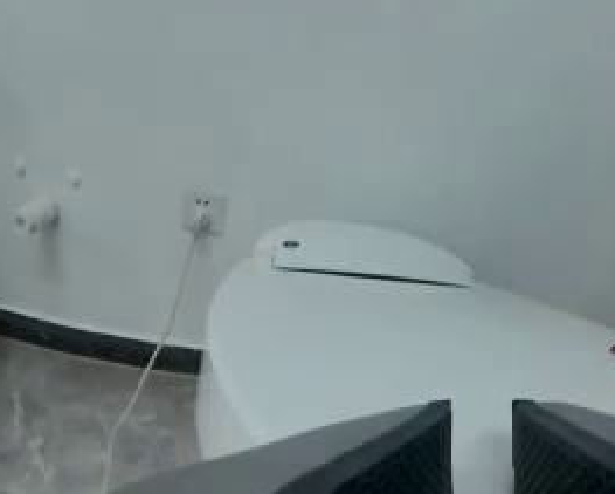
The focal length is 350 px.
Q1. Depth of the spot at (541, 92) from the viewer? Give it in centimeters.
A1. 58.1

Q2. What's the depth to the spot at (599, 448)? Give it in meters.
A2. 0.056

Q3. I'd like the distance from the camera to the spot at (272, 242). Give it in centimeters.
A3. 51.7

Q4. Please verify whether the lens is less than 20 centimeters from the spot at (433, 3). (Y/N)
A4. N

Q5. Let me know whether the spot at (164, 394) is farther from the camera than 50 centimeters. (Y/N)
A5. Y

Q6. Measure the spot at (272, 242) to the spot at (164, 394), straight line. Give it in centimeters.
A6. 58.3

